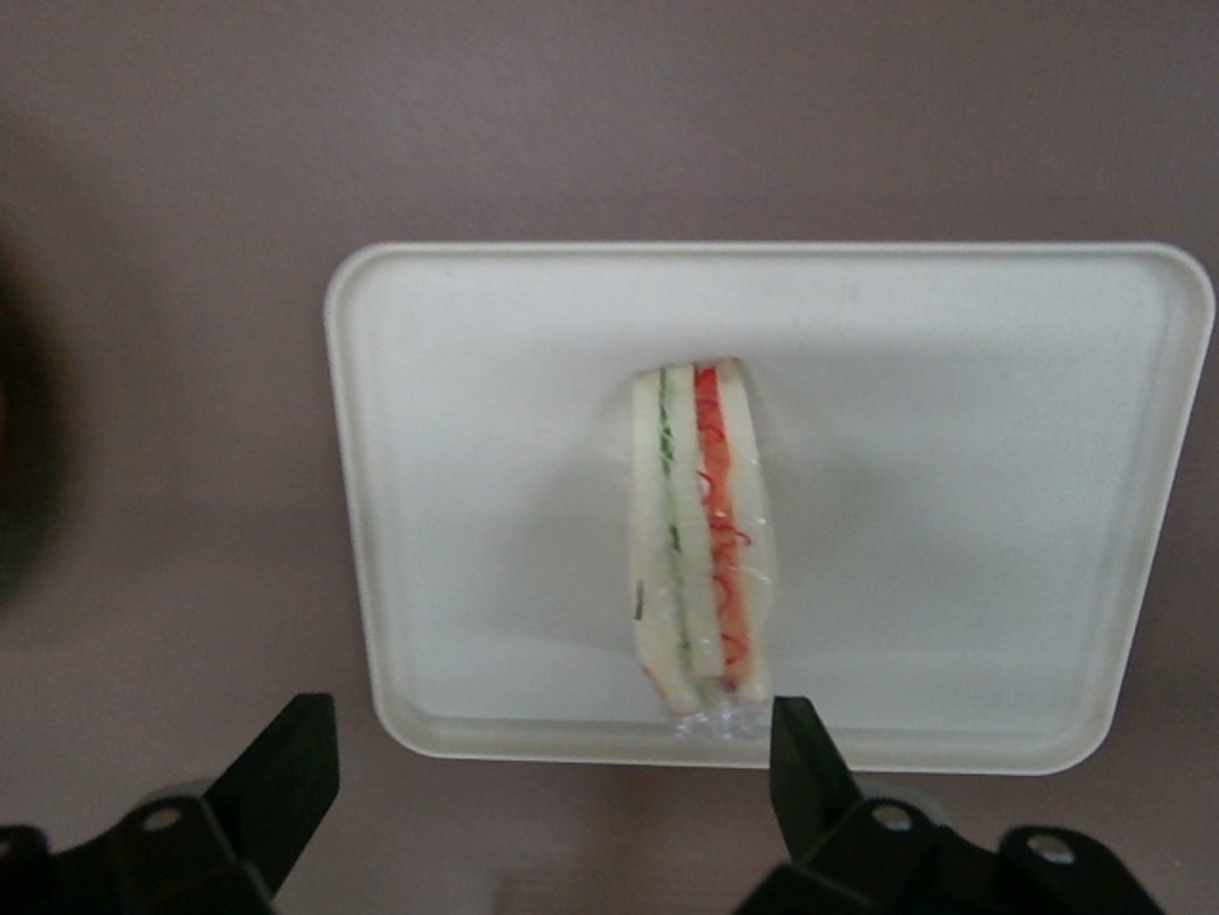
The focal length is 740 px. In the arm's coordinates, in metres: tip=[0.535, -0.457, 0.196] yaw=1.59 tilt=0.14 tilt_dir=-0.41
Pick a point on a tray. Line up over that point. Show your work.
Tray: at (972, 408)
Spot straight below the gripper: (610, 459)
Gap right in the picture ~ 0.162 m
Gap up in the picture ~ 0.026 m
Picture right, in the arm's axes = (cos(yaw), sin(yaw)) = (cos(1.59), sin(1.59)) = (-0.019, 1.000)
Picture up, in the arm's axes = (-sin(yaw), cos(yaw)) = (-1.000, -0.019)
Move = gap right * picture right + gap up * picture up = 0.162 * (-0.019, 1.000) + 0.026 * (-1.000, -0.019) = (-0.029, 0.162) m
New position = tip + move = (0.535, -0.457) + (-0.029, 0.162) = (0.506, -0.295) m
Distance to move = sqrt((-0.029)**2 + 0.162**2) = 0.165 m
Lined up to begin with (within 0.02 m)? 0.165 >= 0.02, so no
